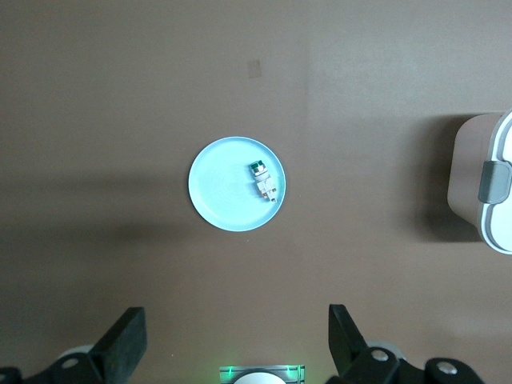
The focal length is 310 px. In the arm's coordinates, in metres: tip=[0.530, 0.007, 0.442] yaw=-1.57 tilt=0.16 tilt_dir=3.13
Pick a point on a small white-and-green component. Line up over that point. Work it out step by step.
Small white-and-green component: at (265, 182)
Spot straight below the gripper: (253, 171)
Gap right in the picture ≈ 0.022 m
Gap up in the picture ≈ -0.019 m
Picture right, in the arm's axes = (cos(yaw), sin(yaw)) = (cos(-1.57), sin(-1.57)) = (0.001, -1.000)
Picture up, in the arm's axes = (-sin(yaw), cos(yaw)) = (1.000, 0.001)
Move = gap right × picture right + gap up × picture up = 0.022 × (0.001, -1.000) + (-0.019) × (1.000, 0.001) = (-0.019, -0.022) m
Target = tip + move = (0.530, 0.007) + (-0.019, -0.022) = (0.511, -0.015) m
Distance to move = √((-0.019)² + (-0.022)²) = 0.029 m
Lined up before moving (within 0.02 m)? 0.029 ≥ 0.02, so no
